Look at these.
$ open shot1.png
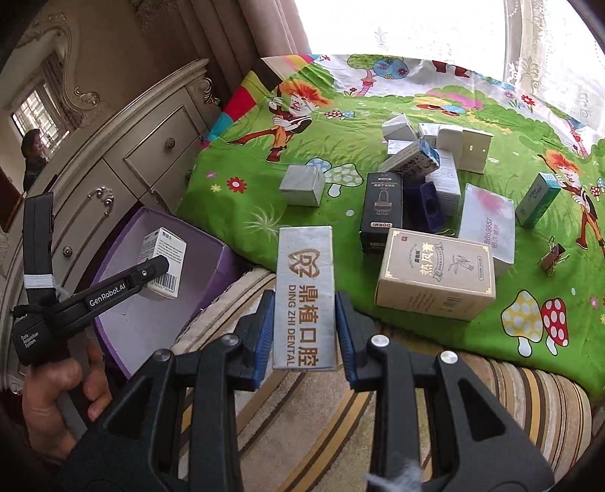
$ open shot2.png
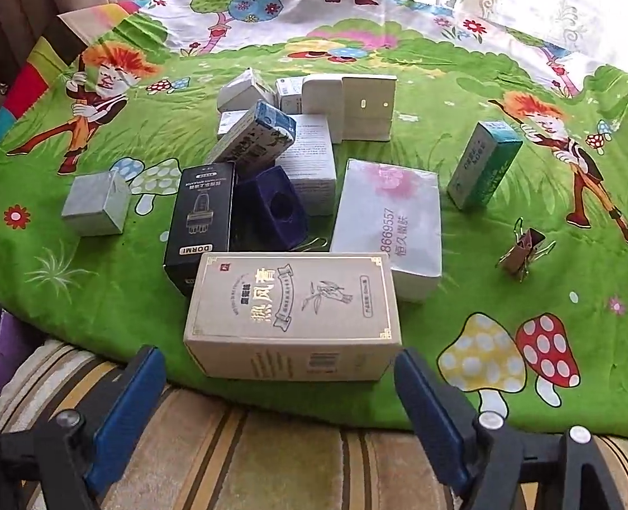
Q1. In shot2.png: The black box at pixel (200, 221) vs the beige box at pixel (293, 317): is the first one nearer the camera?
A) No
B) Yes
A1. A)

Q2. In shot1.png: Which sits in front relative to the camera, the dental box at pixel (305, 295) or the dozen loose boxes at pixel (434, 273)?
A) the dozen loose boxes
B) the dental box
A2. B)

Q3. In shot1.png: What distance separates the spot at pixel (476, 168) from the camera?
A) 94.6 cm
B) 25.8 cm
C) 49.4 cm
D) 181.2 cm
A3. B)

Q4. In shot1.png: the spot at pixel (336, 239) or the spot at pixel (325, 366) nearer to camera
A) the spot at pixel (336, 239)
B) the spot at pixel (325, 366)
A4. B)

